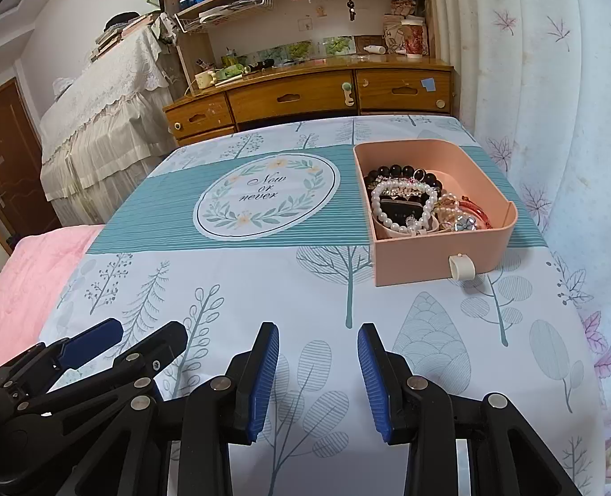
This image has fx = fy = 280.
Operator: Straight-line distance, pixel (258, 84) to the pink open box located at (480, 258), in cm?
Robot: roughly 101.7 centimeters
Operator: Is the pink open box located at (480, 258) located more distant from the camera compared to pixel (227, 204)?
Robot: No.
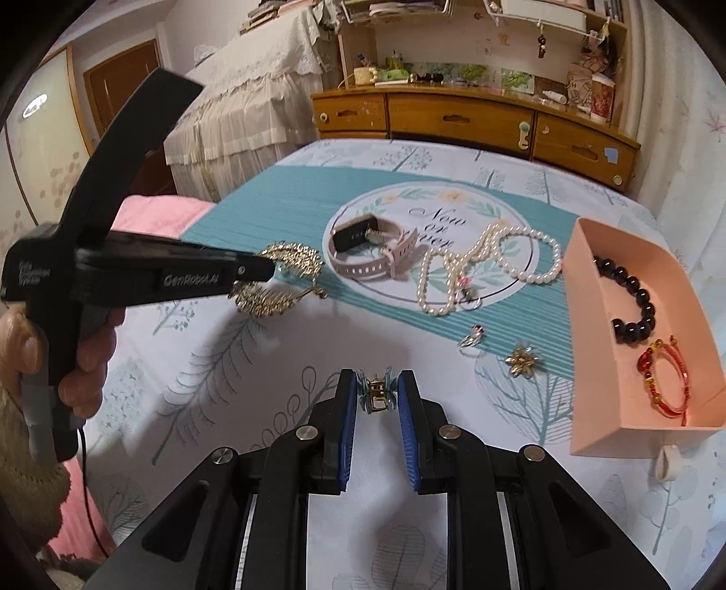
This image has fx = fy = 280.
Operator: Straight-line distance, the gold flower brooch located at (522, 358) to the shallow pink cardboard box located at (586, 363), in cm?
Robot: roughly 4.3 centimeters
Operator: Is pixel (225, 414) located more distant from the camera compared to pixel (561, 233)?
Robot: No.
